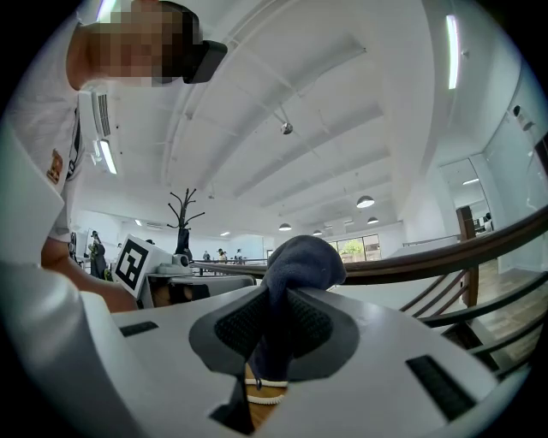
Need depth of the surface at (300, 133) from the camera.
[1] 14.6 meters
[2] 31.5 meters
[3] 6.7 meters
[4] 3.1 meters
4
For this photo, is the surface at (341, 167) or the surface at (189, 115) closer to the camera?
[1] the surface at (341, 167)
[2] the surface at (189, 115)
2
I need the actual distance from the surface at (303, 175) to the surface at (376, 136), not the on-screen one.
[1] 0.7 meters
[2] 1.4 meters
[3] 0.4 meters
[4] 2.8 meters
4
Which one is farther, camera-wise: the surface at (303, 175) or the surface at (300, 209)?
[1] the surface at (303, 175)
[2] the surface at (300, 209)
2
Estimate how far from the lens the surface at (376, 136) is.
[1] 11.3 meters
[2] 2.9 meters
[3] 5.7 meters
2
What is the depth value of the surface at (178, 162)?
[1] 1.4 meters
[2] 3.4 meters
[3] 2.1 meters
2
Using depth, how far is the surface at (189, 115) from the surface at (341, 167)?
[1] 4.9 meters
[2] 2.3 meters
1
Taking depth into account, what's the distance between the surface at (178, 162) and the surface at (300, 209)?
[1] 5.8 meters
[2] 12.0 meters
1
